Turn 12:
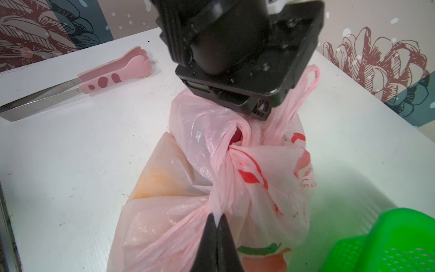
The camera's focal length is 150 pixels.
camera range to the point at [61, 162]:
8.9 in
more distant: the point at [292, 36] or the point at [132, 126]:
the point at [132, 126]
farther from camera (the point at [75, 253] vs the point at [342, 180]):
the point at [342, 180]
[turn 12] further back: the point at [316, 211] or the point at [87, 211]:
the point at [316, 211]
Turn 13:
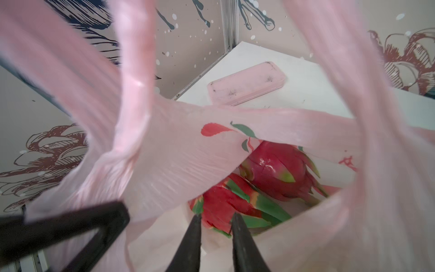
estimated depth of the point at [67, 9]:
10.6 in
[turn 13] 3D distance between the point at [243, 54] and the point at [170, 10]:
9.9 in
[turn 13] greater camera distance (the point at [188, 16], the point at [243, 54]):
the point at [243, 54]
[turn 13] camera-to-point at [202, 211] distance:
6.7 in
